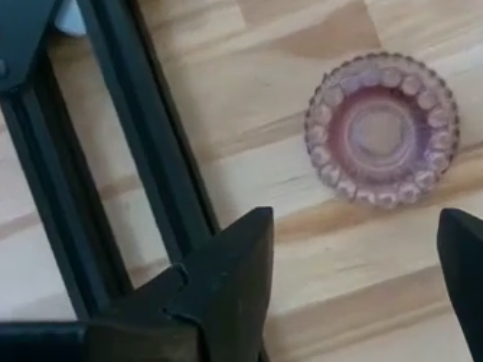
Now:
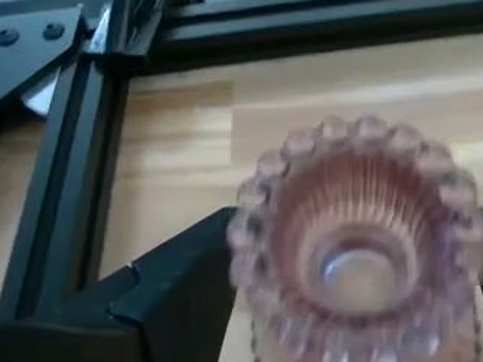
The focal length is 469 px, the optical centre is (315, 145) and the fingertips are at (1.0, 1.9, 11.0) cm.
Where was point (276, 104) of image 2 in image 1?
out of view
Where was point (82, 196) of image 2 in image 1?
[152, 92]
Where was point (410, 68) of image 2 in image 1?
out of view
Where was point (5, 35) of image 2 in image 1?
out of view
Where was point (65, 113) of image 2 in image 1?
[101, 27]
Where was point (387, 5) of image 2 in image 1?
out of view
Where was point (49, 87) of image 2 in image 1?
[72, 6]
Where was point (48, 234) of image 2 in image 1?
[145, 129]
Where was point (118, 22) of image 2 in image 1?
out of view
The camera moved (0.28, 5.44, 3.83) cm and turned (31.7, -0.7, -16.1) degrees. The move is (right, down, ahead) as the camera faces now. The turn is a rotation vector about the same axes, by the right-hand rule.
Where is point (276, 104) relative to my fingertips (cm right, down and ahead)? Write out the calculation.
In image 1: out of view, so can't triangulate
Depth by eye ≈ 19.7 cm
Right of the camera = (x - centre x) * depth / focal length = (276 - 315) * 19.7 / 469 = -1.6 cm
Down from the camera = (y - centre y) * depth / focal length = (104 - 145) * 19.7 / 469 = -1.7 cm
Offset = (right, down, depth) - fingertips = (-1.6, -1.7, 19.7) - (1.0, 1.9, 11.0) = (-2.6, -3.6, 8.7) cm
Between the fingers? no
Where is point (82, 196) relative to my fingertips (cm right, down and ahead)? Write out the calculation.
In image 1: (152, 92)
Lens distortion: small
With the camera's turn undone = (152, 92) rotated by (-31.7, 0.7, 16.1) degrees = (131, 313)
Shift in y = 313 - 196 = 117 px
Pixels from centre = 313 - 145 = 168 px
Depth = (focal length * move down - pixels from centre * move ahead) / shift = (469 * 5.44 - 168 * 3.83) / 117 = (2551.36 - 643.44) / 117 = 1907.92 / 117 = 16.3 cm
Right of the camera = (x - centre x) * depth / focal length = (82 - 315) * 16.3 / 469 = -8.1 cm
Down from the camera = (y - centre y) * depth / focal length = (196 - 145) * 16.3 / 469 = 1.8 cm
Offset = (right, down, depth) - fingertips = (-8.1, 1.8, 16.3) - (1.0, 1.9, 11.0) = (-9.1, -0.1, 5.3) cm
Between the fingers? no
